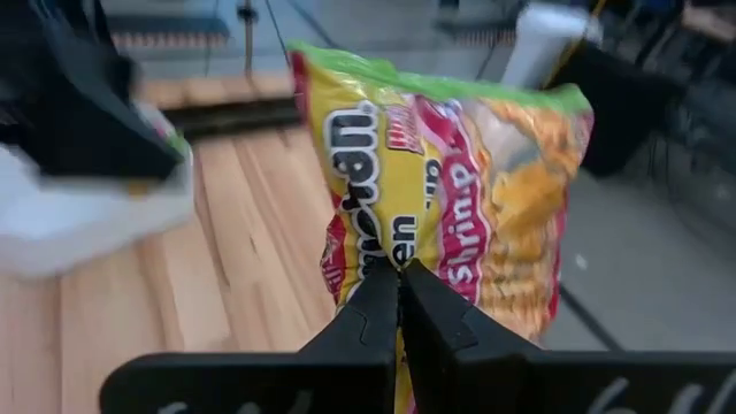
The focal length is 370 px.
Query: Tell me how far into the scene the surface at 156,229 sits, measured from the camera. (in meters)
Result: 0.43 m
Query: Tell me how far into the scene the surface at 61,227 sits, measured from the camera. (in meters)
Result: 0.35 m
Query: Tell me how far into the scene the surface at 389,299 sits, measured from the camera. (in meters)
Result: 0.08 m
